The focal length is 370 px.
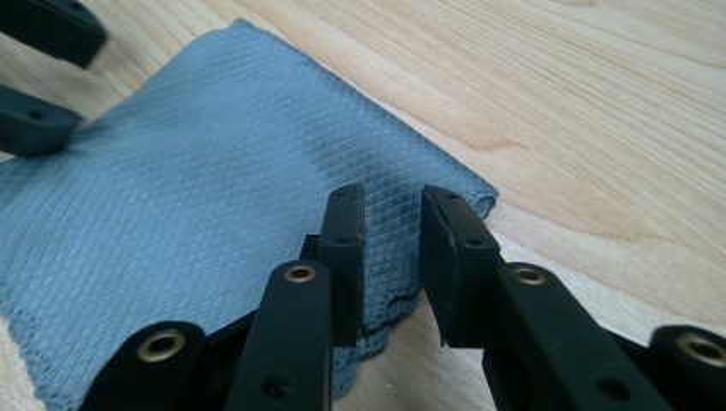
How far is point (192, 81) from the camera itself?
0.432 feet

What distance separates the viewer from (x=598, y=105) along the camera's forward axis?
0.469 ft

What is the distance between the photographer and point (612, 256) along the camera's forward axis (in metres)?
0.114

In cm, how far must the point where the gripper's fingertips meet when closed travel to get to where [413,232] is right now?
1.4

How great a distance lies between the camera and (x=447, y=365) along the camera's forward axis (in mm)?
99

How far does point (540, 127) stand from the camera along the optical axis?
0.450 feet

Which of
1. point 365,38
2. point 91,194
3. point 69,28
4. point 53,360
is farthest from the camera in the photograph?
point 365,38

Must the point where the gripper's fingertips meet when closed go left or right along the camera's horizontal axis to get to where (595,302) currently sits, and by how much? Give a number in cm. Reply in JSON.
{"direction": "right", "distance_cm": 5.9}

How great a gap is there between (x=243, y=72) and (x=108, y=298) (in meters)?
0.084

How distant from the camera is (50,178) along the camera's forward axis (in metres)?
0.118

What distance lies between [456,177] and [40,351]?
0.111m

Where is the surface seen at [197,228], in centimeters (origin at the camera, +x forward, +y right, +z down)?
(10.0, -4.4, 0.6)

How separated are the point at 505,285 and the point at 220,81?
116 millimetres

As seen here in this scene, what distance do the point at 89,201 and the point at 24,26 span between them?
0.073 metres

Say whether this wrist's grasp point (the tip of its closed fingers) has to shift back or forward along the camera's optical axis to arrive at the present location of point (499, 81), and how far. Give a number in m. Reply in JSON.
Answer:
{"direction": "forward", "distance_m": 0.036}

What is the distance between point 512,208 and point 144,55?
0.156m

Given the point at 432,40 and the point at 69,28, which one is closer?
the point at 69,28

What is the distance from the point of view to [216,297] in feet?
0.301

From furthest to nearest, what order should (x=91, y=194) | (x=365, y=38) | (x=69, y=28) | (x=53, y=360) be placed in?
(x=365, y=38) → (x=69, y=28) → (x=91, y=194) → (x=53, y=360)

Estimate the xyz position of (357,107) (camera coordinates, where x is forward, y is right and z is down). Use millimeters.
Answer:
(122, -2, -32)

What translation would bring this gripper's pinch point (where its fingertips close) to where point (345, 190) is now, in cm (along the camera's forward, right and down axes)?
(-2.1, -1.3, -1.0)

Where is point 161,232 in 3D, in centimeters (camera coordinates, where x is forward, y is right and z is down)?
(10.0, -5.4, 0.7)

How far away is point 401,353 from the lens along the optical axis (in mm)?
100

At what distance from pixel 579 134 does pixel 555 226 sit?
0.041m

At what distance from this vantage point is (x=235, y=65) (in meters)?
0.134

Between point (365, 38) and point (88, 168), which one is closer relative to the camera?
point (88, 168)

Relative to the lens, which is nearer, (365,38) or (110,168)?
(110,168)
